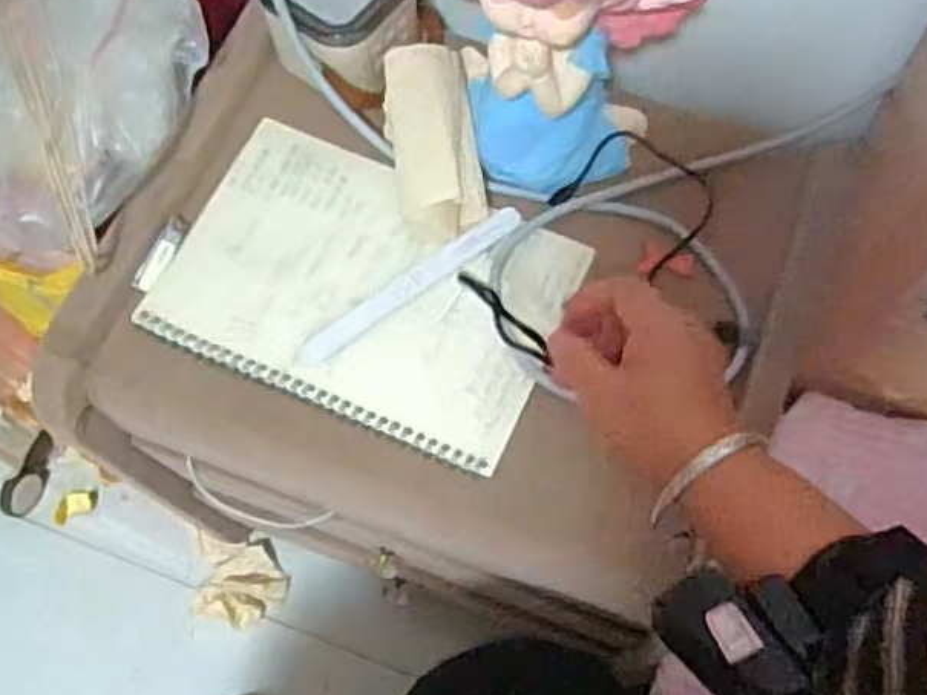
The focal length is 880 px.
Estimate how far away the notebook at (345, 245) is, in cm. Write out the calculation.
Opposite edges: (187, 230), (534, 381)
True size ~ 24.7 cm
Size in the image = sqrt((534 - 187)**2 + (381 - 230)**2) = 378 px
Depth = focal length * true size / size in the image = 880 * 24.7 / 378 = 57.5 cm
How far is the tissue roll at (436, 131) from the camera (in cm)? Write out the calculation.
Opposite edges: (412, 44), (450, 240)
True size ~ 13.2 cm
Size in the image = sqrt((450 - 412)**2 + (240 - 44)**2) = 200 px
Depth = focal length * true size / size in the image = 880 * 13.2 / 200 = 58.1 cm
